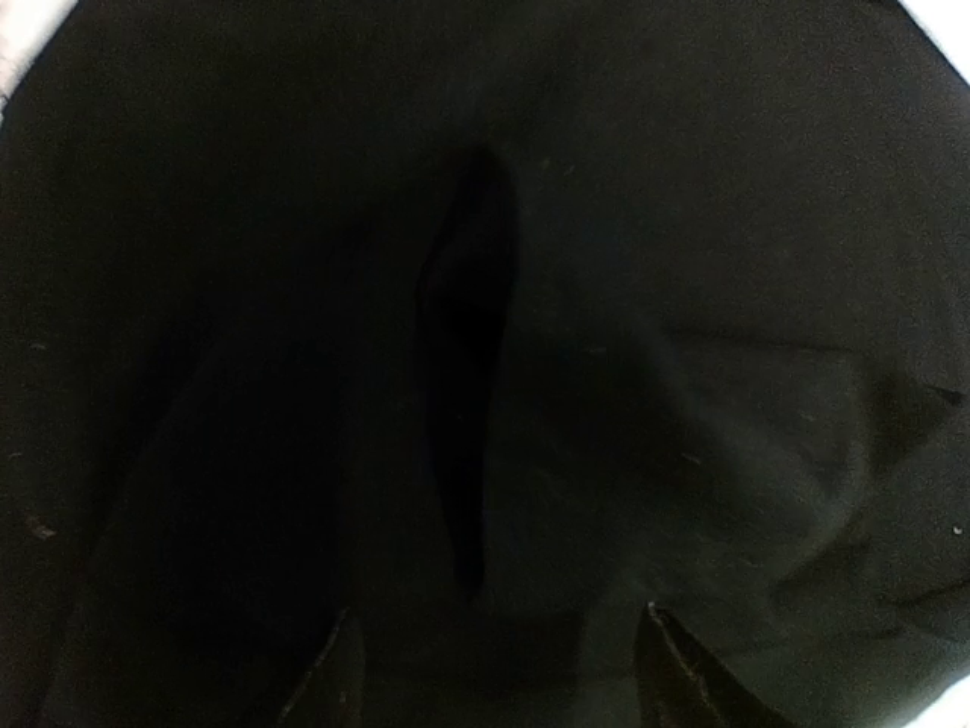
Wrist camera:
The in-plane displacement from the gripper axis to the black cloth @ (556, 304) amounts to 0.01m right and 0.05m up.
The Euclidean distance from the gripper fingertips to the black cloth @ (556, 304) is 0.07m.
